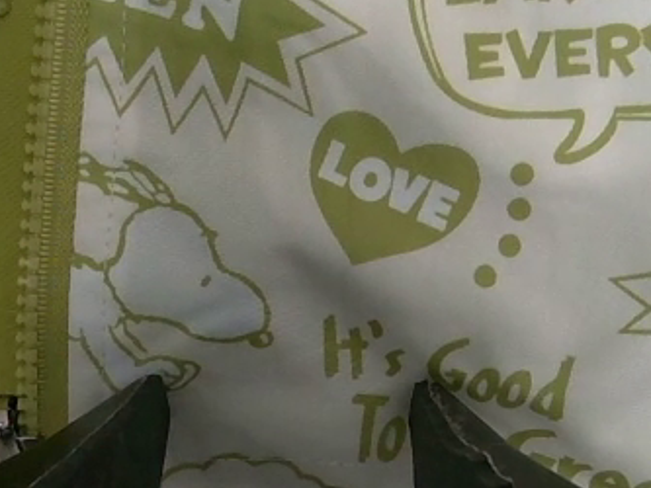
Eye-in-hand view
distance camera to pixel (444, 198) (cm): 13.9
Distance (pixel (591, 428), pixel (448, 348)) (cm): 3.1
pixel (51, 237) camera distance (cm): 14.3
measured depth of pixel (591, 428) (cm): 14.3
pixel (120, 297) observed depth (cm): 14.6
lens-to-pixel (362, 258) distance (cm): 14.0
